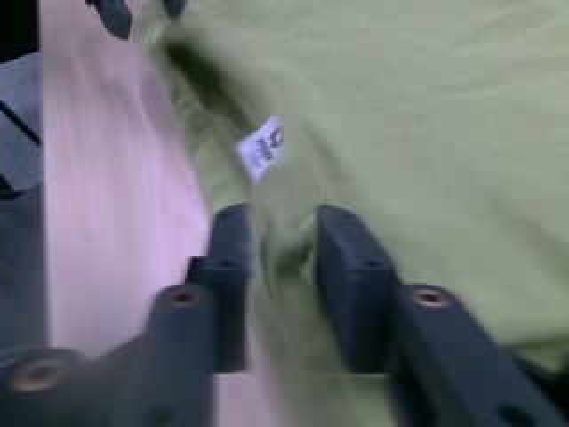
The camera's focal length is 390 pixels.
[INFO] camera range to the surface at (283, 72): 223 millimeters
[INFO] distance camera to the surface at (196, 107): 216 millimeters
[INFO] the surface at (555, 75) depth estimate: 201 millimeters
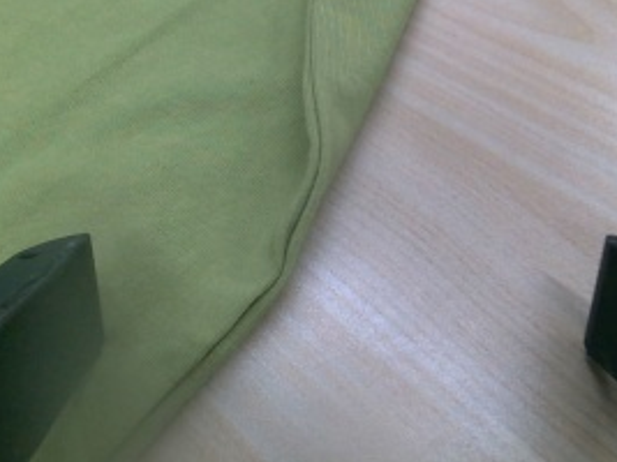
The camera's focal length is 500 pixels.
[INFO] camera range to the surface at (70, 308): 75 millimeters
[INFO] distance camera to the surface at (35, 282): 68 millimeters
[INFO] the surface at (532, 148) depth estimate: 120 millimeters
